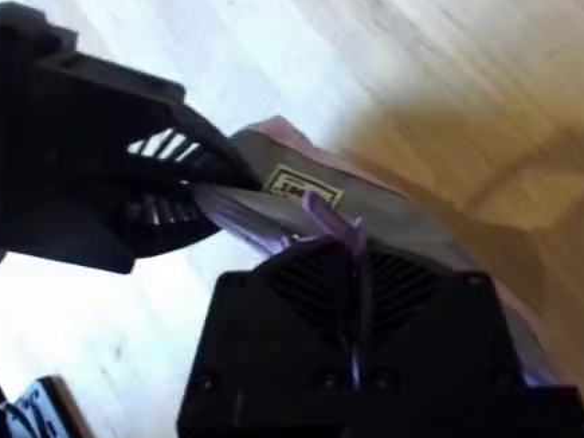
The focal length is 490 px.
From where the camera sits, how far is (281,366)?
117 millimetres

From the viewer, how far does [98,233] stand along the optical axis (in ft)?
0.74

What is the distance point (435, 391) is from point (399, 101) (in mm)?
216

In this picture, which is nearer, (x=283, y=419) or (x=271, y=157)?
(x=283, y=419)

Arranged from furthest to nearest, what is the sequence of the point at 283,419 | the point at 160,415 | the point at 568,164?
the point at 160,415
the point at 568,164
the point at 283,419

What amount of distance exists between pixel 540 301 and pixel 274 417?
0.670 feet

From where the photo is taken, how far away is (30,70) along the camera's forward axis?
0.19 metres

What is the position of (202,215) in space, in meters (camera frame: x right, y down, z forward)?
(-0.044, -0.002, 0.250)

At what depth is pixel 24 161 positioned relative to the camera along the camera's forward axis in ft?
0.68

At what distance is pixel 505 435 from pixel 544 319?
0.617ft

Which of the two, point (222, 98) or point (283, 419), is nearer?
point (283, 419)

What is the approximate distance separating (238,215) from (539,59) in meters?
0.18

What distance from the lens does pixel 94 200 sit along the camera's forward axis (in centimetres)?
22.5

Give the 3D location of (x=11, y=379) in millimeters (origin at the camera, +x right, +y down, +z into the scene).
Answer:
(-263, 152, 502)

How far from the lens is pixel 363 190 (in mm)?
235

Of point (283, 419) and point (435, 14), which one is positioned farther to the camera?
point (435, 14)

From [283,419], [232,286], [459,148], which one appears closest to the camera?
[283,419]

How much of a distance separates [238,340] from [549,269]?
195 millimetres

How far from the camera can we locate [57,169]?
213mm

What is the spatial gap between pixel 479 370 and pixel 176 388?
1.077 feet

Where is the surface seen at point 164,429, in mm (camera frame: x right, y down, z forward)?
(-99, 165, 403)

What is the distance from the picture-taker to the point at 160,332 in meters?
0.40

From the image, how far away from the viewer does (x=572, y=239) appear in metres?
0.24
